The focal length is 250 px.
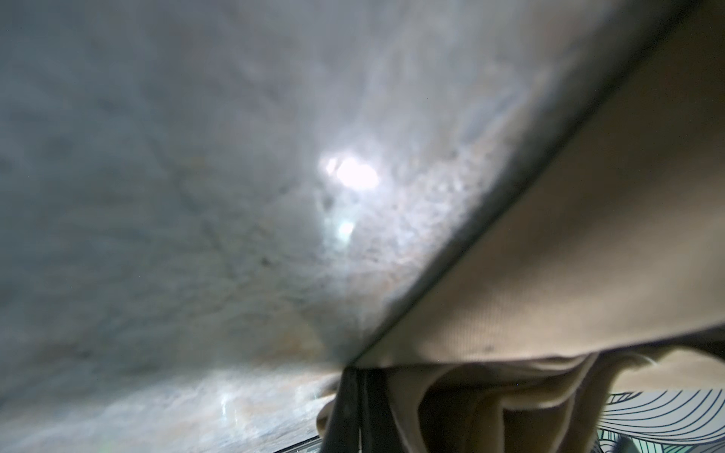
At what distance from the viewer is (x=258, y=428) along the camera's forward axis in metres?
0.136

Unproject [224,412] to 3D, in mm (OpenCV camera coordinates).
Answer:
(-48, 61, 90)

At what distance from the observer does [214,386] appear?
0.219ft

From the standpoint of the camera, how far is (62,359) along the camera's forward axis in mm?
39

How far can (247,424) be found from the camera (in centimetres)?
11.9

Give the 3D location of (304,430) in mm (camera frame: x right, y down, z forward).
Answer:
(-45, 158, 212)

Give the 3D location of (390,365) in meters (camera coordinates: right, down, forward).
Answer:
(0.010, 0.041, 0.081)

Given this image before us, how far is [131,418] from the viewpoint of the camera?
6.6 centimetres

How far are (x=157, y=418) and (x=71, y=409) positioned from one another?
2.6 centimetres

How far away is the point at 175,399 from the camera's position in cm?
6.5

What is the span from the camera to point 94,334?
3.7 cm

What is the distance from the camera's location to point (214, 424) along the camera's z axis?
9.8cm

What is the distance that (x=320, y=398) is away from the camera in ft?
0.412
